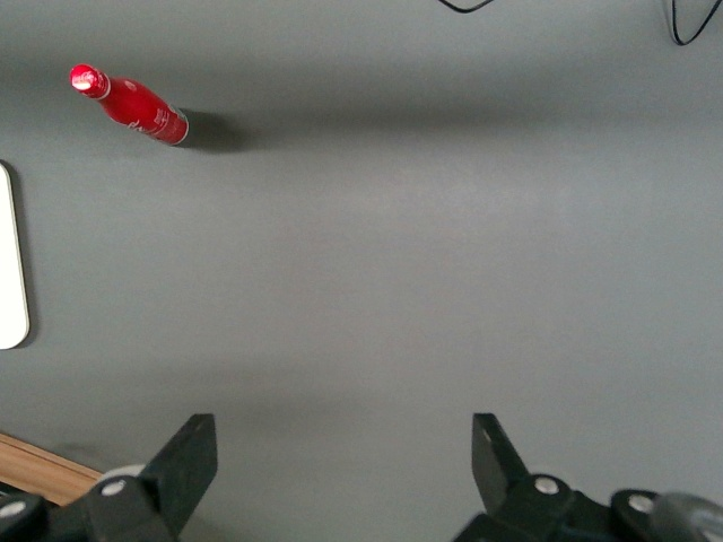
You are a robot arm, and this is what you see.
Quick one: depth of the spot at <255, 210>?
Approximately 58.8 centimeters.
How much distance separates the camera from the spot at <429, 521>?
Approximately 66.0 centimeters.
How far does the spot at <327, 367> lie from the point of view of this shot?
Approximately 61.9 centimeters.
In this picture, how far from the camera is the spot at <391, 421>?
Approximately 63.3 centimeters.
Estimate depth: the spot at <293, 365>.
Approximately 61.7 centimeters.
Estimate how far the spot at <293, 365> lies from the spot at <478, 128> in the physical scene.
Approximately 40.3 centimeters.
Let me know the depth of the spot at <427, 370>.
Approximately 62.6 centimeters.
